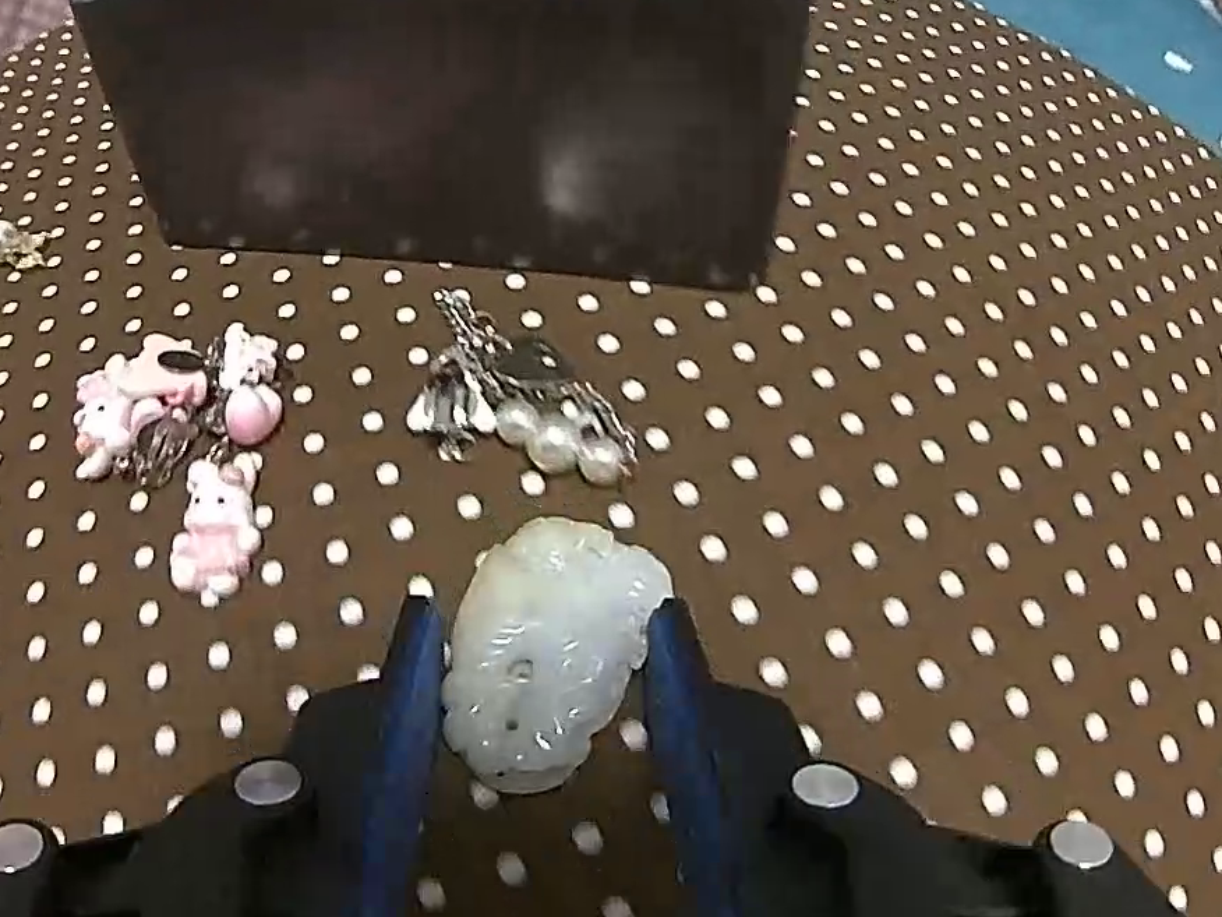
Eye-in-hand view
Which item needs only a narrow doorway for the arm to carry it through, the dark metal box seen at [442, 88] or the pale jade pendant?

The pale jade pendant

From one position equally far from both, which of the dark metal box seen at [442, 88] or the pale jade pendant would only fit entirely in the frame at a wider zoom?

The dark metal box

